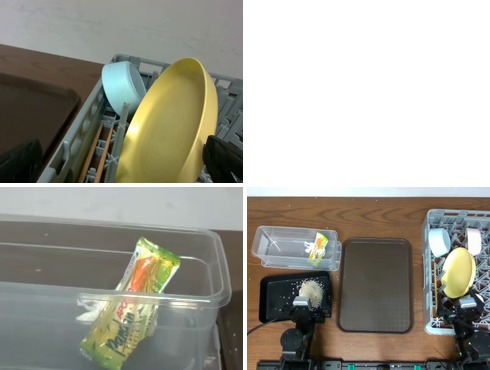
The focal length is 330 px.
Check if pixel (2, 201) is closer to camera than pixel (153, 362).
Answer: no
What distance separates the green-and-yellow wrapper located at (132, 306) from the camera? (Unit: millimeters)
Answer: 262 millimeters
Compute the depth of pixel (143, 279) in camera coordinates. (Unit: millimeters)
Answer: 332 millimeters
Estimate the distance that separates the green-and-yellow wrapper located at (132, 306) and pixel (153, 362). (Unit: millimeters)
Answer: 67 millimeters
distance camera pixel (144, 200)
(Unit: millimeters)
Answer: 578 millimeters
